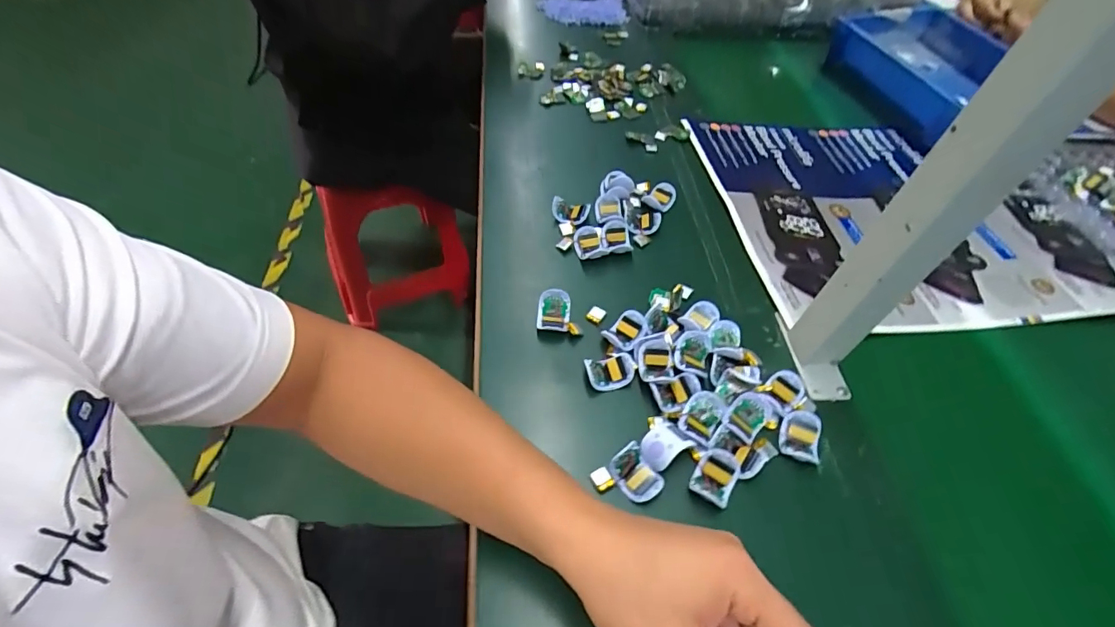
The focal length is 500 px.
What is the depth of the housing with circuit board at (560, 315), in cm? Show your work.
Edges: (558, 289), (559, 333)
True size: about 4.3 cm
Apparent size = sqrt((559 - 558)^2 + (333 - 289)^2) = 44 px
Distance = focal length * true size / apparent size = 500 * 4.3 / 44 = 48.9 cm
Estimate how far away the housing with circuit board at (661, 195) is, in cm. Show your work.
Edges: (645, 192), (671, 207)
True size: about 3.6 cm
Apparent size = sqrt((671 - 645)^2 + (207 - 192)^2) = 30 px
Distance = focal length * true size / apparent size = 500 * 3.6 / 30 = 60.0 cm
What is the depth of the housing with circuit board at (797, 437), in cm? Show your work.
Edges: (800, 410), (800, 461)
True size: about 4.4 cm
Apparent size = 461 - 410 = 51 px
Distance = focal length * true size / apparent size = 500 * 4.4 / 51 = 43.1 cm
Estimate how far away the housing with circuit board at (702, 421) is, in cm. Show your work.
Edges: (714, 393), (690, 438)
True size: about 4.3 cm
Apparent size = sqrt((714 - 690)^2 + (438 - 393)^2) = 51 px
Distance = focal length * true size / apparent size = 500 * 4.3 / 51 = 42.2 cm
